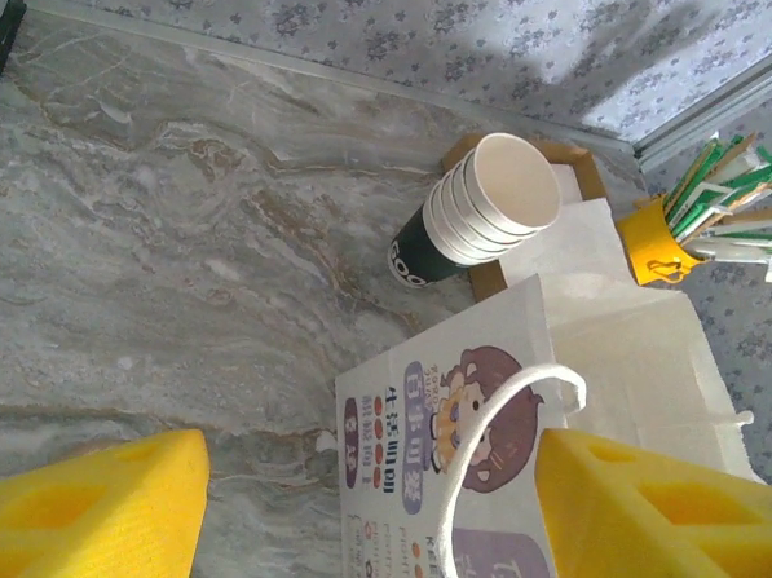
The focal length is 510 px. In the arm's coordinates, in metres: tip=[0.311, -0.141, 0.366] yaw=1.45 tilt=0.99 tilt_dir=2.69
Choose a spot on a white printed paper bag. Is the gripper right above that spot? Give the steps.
White printed paper bag: at (411, 406)
Spot straight below the gripper: (168, 506)
Offset right in the image: about 0.129 m
Offset up in the image: about 0.059 m
Image right, in the arm's axes = (cos(yaw), sin(yaw)) = (cos(1.45), sin(1.45)) = (0.121, 0.993)
Image up, in the arm's axes = (-sin(yaw), cos(yaw)) = (-0.993, 0.121)
Move = offset right * image right + offset up * image up = 0.129 * (0.121, 0.993) + 0.059 * (-0.993, 0.121) = (-0.043, 0.135) m
Target = tip + move = (0.311, -0.141) + (-0.043, 0.135) = (0.268, -0.006) m
Distance to move = sqrt((-0.043)^2 + 0.135^2) = 0.142 m
Lined up (within 0.02 m)? 0.142 >= 0.02, so no
